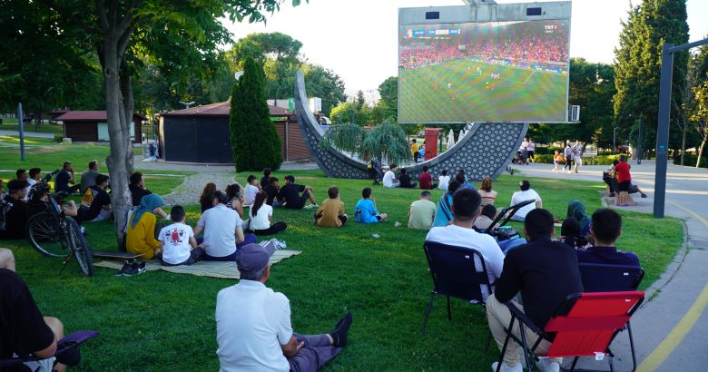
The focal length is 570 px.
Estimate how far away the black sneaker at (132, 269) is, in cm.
770.3
